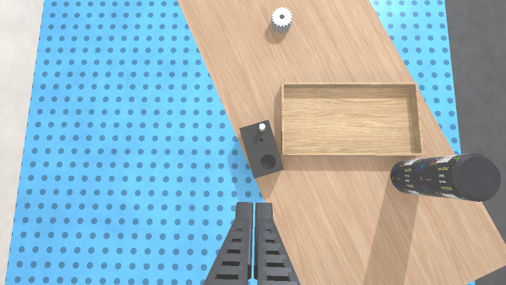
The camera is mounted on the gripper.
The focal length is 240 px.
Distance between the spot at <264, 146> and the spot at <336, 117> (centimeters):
13.7
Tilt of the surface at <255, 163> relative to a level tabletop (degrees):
0
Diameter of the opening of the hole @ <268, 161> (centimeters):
2.4
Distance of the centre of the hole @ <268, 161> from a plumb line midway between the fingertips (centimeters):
4.4
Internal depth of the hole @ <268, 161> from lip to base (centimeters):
1.2
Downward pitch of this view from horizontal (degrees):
82
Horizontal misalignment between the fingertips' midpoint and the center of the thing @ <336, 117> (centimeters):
18.8
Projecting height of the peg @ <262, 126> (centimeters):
1.8
